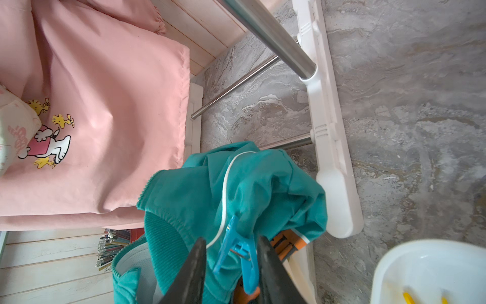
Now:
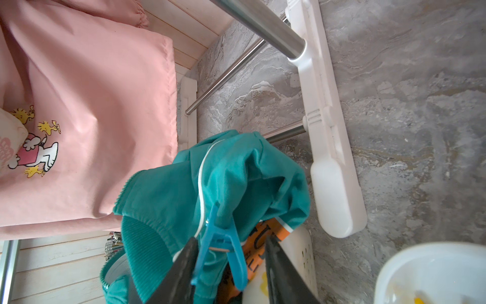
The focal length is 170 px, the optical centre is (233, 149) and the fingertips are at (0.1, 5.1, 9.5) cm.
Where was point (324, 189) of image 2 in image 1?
[328, 195]
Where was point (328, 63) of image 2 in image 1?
[334, 85]
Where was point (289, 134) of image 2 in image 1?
[295, 144]
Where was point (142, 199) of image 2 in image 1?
[164, 198]
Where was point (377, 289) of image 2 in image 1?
[373, 286]
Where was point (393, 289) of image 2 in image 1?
[385, 285]
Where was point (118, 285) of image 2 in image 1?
[130, 276]
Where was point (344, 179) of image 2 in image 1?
[347, 188]
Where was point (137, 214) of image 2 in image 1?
[159, 212]
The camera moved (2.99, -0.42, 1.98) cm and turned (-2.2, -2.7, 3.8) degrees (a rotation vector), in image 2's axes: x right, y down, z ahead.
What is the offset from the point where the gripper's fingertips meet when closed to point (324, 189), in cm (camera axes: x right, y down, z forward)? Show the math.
Same point in image 1: (328, 195)
Lens distortion: small
Corrected for the turn = (328, 195) rotated by (2.2, 2.7, -3.8) degrees = (341, 183)
Shift in x = 341 − 324 = 17 px
Pixels from centre = 341 − 233 = 108 px
Depth = (focal length × move right − pixels from centre × move ahead) ÷ shift = (170 × 2.99 − 108 × 1.98) ÷ 17 = (508.3 − 213.84) ÷ 17 = 294.46 ÷ 17 = 17.3 cm
Right of the camera ≈ 9.3 cm
Down from the camera ≈ 3.8 cm
From the fingertips = (right, down, depth) − fingertips = (9.3, 3.8, 17.3) − (0.1, 5.1, 9.5) = (9.2, -1.3, 7.8) cm
Between the fingers? no
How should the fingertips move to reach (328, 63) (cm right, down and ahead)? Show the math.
Same point in image 1: (334, 85)
Lens distortion: small
Corrected for the turn = (334, 85) rotated by (2.2, 2.7, -3.8) degrees = (342, 68)
Shift in x = 342 − 328 = 14 px
Pixels from centre = 342 − 233 = 109 px
Depth = (focal length × move right − pixels from centre × move ahead) ÷ shift = (170 × 2.99 − 109 × 1.98) ÷ 14 = (508.3 − 215.82) ÷ 14 = 292.48 ÷ 14 = 20.9 cm
Right of the camera ≈ 11.8 cm
Down from the camera ≈ -9.9 cm
From the fingertips = (right, down, depth) − fingertips = (11.8, -9.9, 20.9) − (0.1, 5.1, 9.5) = (11.7, -15.0, 11.4) cm
Between the fingers? no
